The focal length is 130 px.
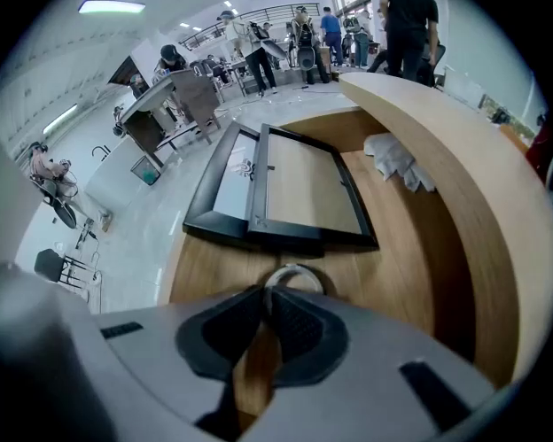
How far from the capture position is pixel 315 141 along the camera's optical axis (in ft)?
0.540

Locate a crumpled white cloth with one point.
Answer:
(397, 159)

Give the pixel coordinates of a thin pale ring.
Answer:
(293, 269)

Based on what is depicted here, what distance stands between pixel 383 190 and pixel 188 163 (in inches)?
56.14

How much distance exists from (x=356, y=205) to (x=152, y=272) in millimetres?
927

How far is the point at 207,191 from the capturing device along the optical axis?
0.086 meters

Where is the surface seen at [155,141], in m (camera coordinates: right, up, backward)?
(-1.408, 0.959, -1.078)

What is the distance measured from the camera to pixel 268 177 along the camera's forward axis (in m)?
0.107

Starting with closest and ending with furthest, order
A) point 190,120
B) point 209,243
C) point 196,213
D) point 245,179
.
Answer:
point 196,213, point 209,243, point 245,179, point 190,120

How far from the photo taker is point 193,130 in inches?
65.18

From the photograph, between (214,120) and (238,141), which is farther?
(214,120)

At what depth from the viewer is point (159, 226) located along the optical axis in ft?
2.354

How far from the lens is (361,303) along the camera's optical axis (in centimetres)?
9.3

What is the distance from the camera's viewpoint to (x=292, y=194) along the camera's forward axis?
0.354 feet

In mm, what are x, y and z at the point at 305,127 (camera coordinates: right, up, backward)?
(38, 120, -150)

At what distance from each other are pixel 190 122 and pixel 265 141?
5.874ft

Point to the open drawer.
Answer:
(408, 262)

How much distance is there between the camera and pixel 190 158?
109.4 centimetres

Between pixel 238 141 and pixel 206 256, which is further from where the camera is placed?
pixel 238 141

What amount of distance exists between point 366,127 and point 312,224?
0.531ft
